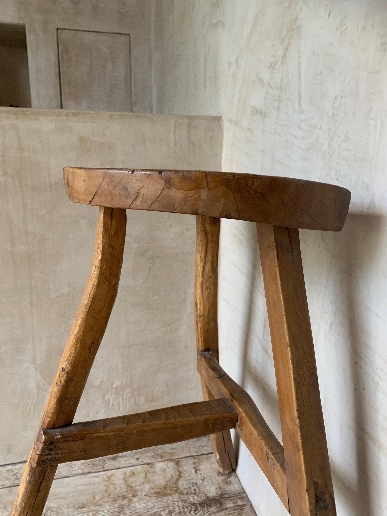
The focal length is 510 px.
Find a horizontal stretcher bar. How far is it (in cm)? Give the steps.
Position in the image: (131, 431)
Edge pixels: (33, 450), (235, 413)
Size in pixels = sqrt((235 - 33)**2 + (450 - 413)**2) = 205 px
True size ~ 28.0 cm
Depth = focal length * true size / size in pixels = 510 * 28.0 / 205 = 69.7 cm
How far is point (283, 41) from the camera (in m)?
0.709
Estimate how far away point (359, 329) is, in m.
0.609
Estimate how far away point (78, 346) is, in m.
0.678
